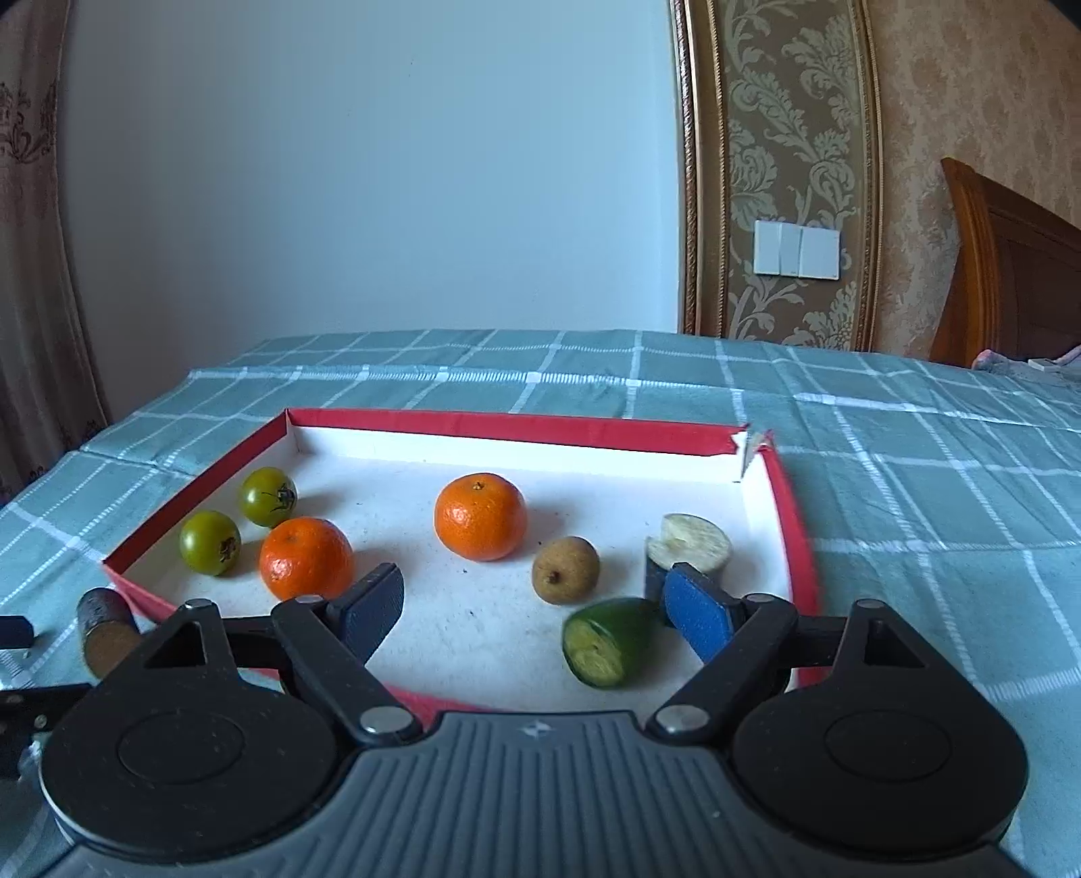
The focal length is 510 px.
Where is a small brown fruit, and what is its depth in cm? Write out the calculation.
Position in the image: (568, 565)
Edges: (532, 570), (599, 570)
Span in the image = 599 - 532 = 67 px
Real span ~ 2.8 cm
Distance = focal length * real span / span in the image = 510 * 2.8 / 67 = 21.3 cm
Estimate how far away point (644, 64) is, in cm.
64.2
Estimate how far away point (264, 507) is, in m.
0.250
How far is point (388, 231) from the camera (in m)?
0.771
